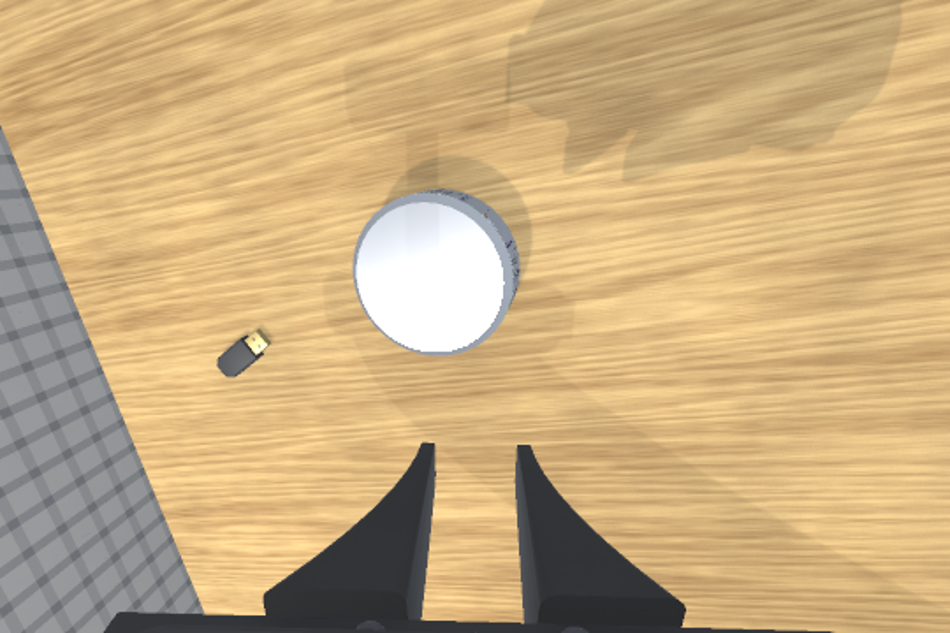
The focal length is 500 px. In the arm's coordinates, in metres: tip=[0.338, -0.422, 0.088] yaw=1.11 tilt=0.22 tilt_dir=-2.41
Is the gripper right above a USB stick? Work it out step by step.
USB stick: pixel (243, 354)
Going straight down, the gripper lands at: (530, 311)
Gap right in the picture ≈ -0.182 m
Gap up in the picture ≈ -0.041 m
Picture right, in the arm's axes = (cos(yaw), sin(yaw)) = (cos(1.11), sin(1.11)) = (0.445, 0.896)
Picture up, in the arm's axes = (-sin(yaw), cos(yaw)) = (-0.896, 0.445)
Move = gap right × picture right + gap up × picture up = -0.182 × (0.445, 0.896) + (-0.041) × (-0.896, 0.445) = (-0.044, -0.181) m
Goal = tip + move = (0.338, -0.422) + (-0.044, -0.181) = (0.294, -0.603) m
Length of the move = √((-0.044)² + (-0.181)²) = 0.186 m
Lined up (within 0.02 m)? 0.186 ≥ 0.02, so no
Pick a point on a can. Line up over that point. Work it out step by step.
Can: pixel (437, 271)
Going straight down, the gripper lands at: (530, 311)
Gap right in the picture ≈ -0.044 m
Gap up in the picture ≈ 0.028 m
Picture right, in the arm's axes = (cos(yaw), sin(yaw)) = (cos(1.11), sin(1.11)) = (0.445, 0.896)
Picture up, in the arm's axes = (-sin(yaw), cos(yaw)) = (-0.896, 0.445)
Move = gap right × picture right + gap up × picture up = -0.044 × (0.445, 0.896) + 0.028 × (-0.896, 0.445) = (-0.045, -0.027) m
Goal = tip + move = (0.338, -0.422) + (-0.045, -0.027) = (0.293, -0.449) m
Length of the move = √((-0.045)² + (-0.027)²) = 0.052 m
Lined up already (within 0.02 m)? 0.052 ≥ 0.02, so no
